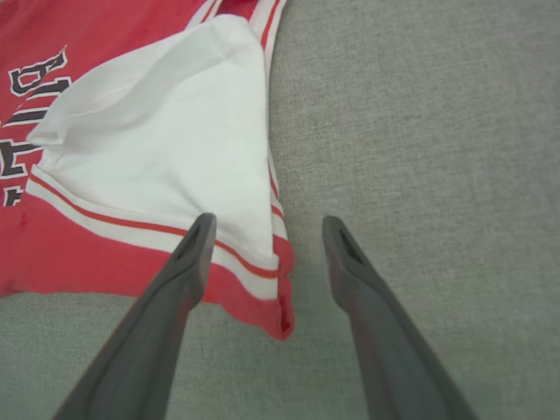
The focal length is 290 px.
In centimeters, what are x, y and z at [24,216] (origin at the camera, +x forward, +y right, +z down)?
(15.8, -14.9, 0.4)

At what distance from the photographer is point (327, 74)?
0.473 ft

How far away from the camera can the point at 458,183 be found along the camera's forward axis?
12.6 centimetres

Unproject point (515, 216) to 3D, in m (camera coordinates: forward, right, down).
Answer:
(0.120, 0.099, 0.003)

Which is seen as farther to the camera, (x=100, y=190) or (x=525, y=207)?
(x=100, y=190)

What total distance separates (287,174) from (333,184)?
0.02 metres

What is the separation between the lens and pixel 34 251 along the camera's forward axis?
154mm

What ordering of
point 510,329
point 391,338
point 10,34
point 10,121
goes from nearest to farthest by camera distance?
1. point 391,338
2. point 510,329
3. point 10,121
4. point 10,34

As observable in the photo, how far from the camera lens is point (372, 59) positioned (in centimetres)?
14.1

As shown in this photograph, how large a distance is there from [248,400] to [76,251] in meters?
0.12

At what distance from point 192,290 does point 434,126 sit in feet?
0.41

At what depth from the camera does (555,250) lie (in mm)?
115

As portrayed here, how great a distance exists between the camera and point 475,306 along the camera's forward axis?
0.12 meters

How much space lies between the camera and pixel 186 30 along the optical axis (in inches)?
5.48

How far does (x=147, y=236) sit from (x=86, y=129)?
6.8 cm

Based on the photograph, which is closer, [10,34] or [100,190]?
[100,190]

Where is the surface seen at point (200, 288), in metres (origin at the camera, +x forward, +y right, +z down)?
(0.085, -0.024, 0.023)

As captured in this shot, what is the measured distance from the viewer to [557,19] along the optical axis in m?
0.13

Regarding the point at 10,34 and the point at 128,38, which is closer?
the point at 128,38

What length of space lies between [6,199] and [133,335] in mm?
182

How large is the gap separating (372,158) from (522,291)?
3.25 inches

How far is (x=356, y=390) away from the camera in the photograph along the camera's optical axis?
0.13 m

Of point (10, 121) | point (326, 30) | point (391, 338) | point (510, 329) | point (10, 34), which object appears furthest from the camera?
point (10, 34)
